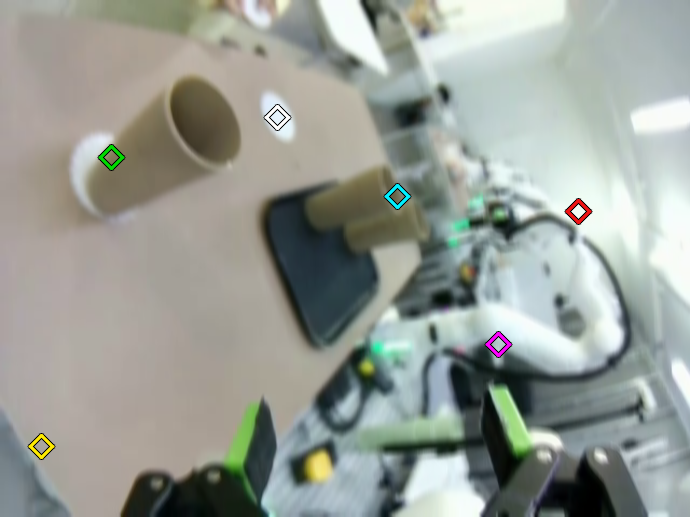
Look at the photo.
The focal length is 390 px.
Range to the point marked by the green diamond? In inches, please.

11.7 inches

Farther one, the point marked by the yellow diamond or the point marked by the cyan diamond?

The point marked by the cyan diamond

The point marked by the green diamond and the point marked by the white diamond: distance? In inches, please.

17.6 inches

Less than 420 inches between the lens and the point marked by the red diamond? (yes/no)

Yes

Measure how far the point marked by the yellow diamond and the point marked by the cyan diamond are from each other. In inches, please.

25.2 inches

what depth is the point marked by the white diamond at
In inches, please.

27.5 inches

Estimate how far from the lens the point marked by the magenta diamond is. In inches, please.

39.1 inches

